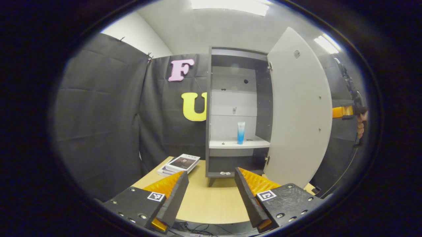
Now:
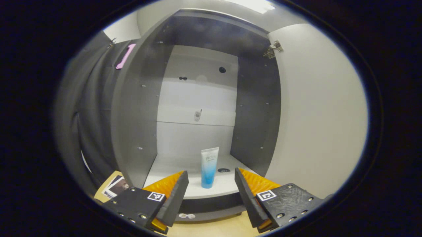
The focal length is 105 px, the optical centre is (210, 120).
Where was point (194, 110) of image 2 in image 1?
[232, 107]
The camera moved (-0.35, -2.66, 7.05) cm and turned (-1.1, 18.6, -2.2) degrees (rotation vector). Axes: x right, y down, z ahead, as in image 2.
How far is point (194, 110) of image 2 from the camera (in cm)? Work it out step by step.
Match in image 1: (232, 107)
Lens distortion: small
Corrected for the turn = (232, 107) rotated by (1.1, -18.6, 2.2) degrees = (198, 105)
Shift in y = 105 − 110 = -5 px, too small to triangulate
Depth ≈ 35.7 cm
